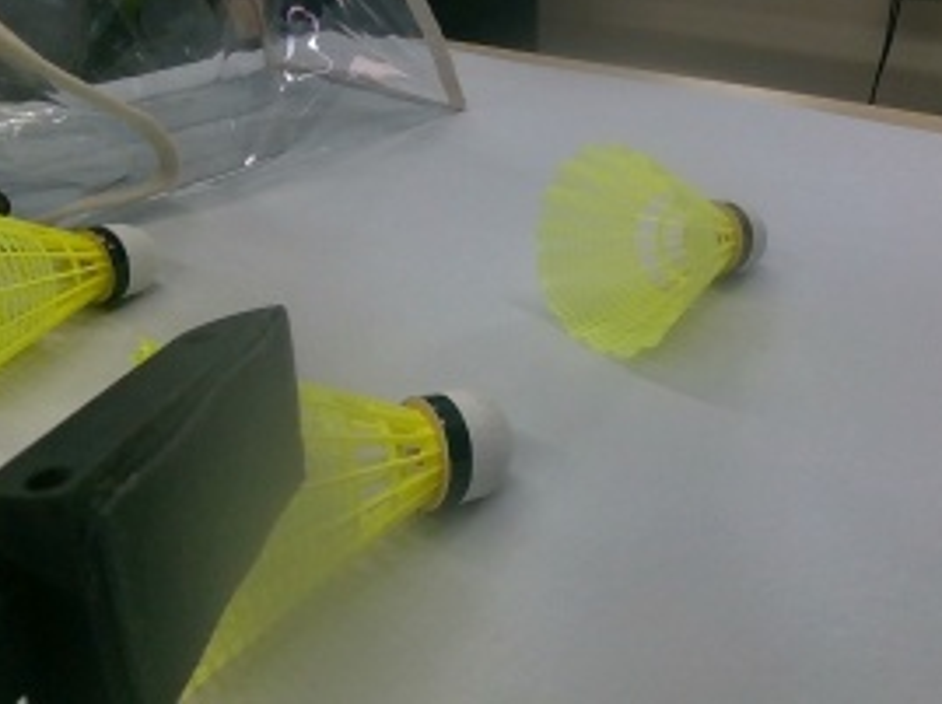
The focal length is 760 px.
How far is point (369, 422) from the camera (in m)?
0.162
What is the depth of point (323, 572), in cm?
14.9
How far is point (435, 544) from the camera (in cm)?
17.4
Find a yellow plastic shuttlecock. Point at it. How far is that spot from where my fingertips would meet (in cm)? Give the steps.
Where the fingertips would meet: pixel (647, 327), depth ≈ 11.2 cm
Yellow plastic shuttlecock: pixel (621, 260), depth ≈ 25.9 cm
Ahead = object depth - fingertip depth = 25.9 - 11.2 = 14.7 cm
Right of the fingertips ≈ 0.3 cm
Down from the fingertips ≈ -1.4 cm
Distance = sqrt(ahead^2 + right^2 + down^2) = sqrt(14.7^2 + 0.3^2 + (-1.4)^2) = 14.8 cm
